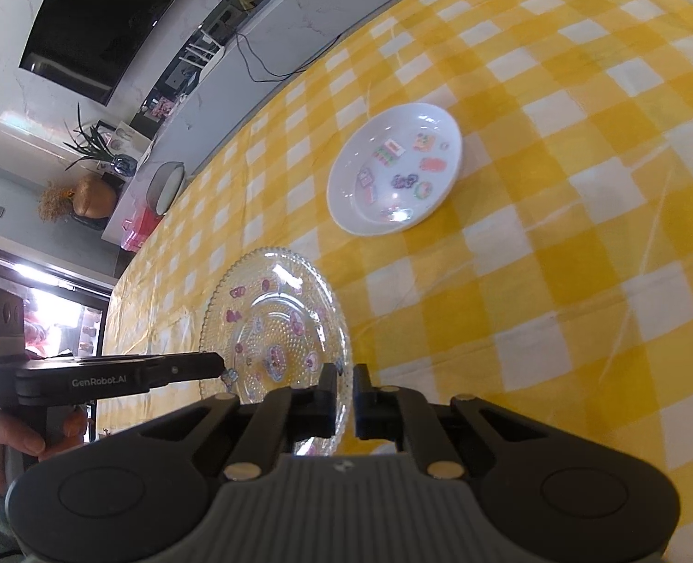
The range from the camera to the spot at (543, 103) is 0.156 metres.
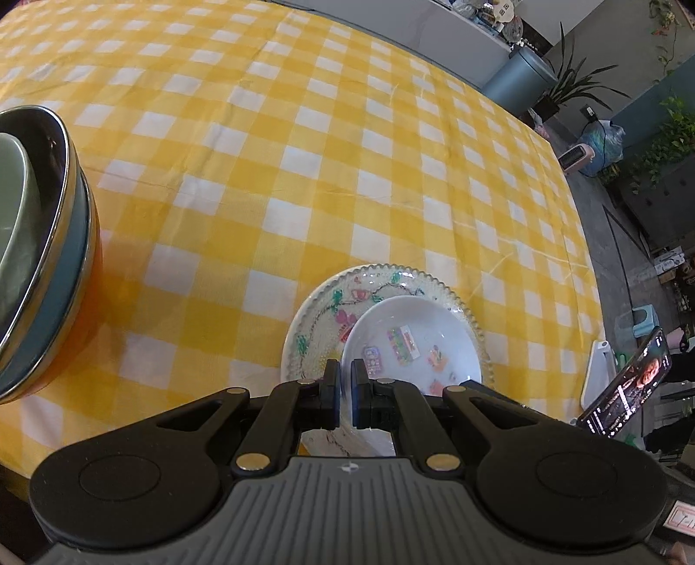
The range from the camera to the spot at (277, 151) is 0.231 metres.
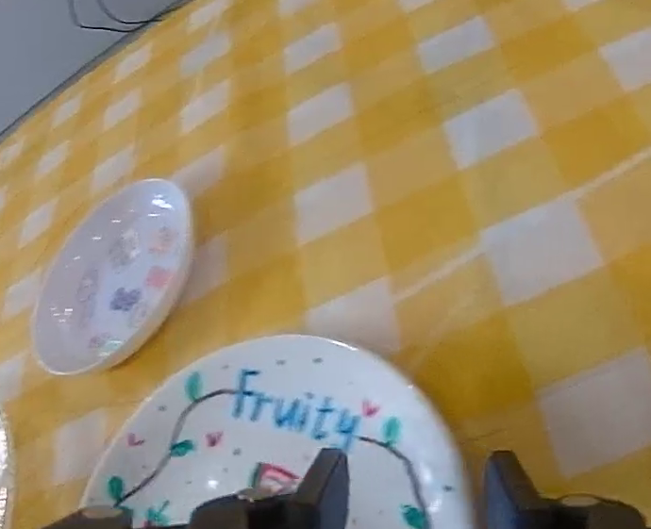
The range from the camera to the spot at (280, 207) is 0.278 metres.
